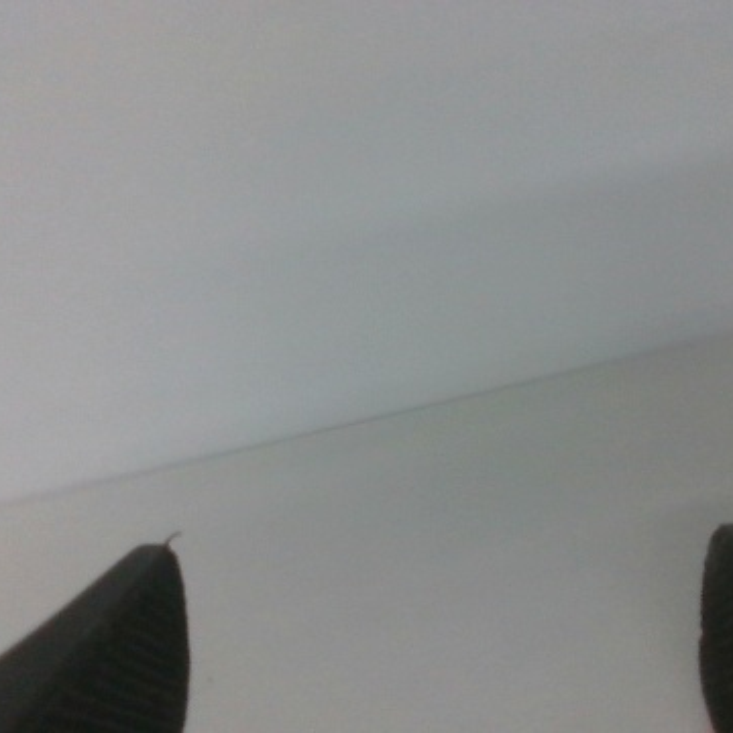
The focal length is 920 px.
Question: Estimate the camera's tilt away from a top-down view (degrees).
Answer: 52

